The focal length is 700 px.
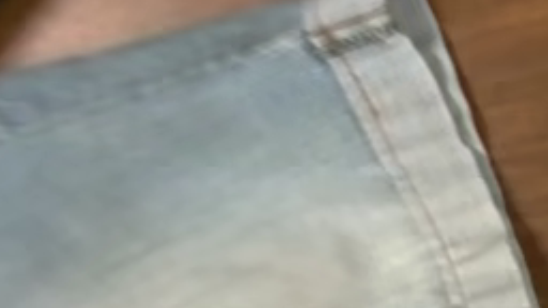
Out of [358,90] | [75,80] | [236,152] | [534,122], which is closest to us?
[534,122]

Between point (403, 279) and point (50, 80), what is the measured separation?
7.15 inches

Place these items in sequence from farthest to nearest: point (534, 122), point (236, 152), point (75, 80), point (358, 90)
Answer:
point (75, 80), point (236, 152), point (358, 90), point (534, 122)

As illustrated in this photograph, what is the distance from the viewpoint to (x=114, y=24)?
12.59 inches

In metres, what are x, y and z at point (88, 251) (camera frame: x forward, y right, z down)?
(0.343, -0.081, 0.044)

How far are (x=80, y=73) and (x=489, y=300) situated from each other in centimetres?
20.3

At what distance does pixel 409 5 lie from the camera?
26.1 cm

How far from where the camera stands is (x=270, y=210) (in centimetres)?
30.0

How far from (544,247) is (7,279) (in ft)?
0.833

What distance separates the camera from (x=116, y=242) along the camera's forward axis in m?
0.336

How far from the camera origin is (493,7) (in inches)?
9.73

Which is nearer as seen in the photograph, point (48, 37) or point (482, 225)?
point (482, 225)

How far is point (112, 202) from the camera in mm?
334

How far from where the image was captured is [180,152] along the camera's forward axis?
12.38 inches

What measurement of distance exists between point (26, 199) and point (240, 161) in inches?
4.43

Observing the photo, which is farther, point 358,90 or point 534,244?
point 358,90

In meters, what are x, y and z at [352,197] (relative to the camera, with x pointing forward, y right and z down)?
(0.283, 0.032, 0.018)

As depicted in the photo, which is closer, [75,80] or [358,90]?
[358,90]

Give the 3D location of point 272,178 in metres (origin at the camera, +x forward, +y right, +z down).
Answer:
(0.297, 0.001, 0.010)

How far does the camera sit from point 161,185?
32.1 centimetres

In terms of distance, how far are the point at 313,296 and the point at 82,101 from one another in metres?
0.135

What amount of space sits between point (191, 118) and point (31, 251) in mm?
109

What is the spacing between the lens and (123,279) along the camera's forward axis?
337 mm
